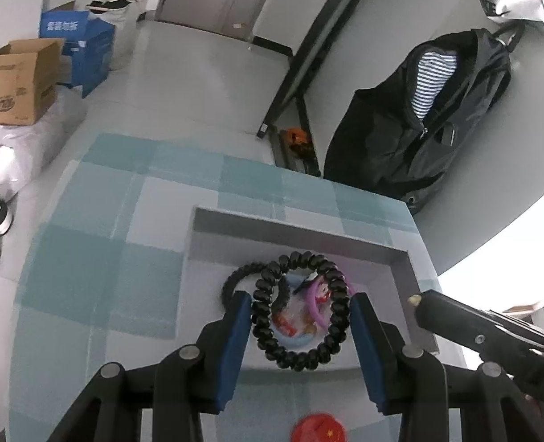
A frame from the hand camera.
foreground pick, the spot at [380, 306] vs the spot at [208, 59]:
The spot at [380, 306].
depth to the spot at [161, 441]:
4cm.
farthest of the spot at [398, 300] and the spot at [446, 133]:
The spot at [446, 133].
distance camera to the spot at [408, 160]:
42cm.
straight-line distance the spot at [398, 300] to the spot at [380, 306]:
2cm.
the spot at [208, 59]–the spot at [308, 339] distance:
172cm.
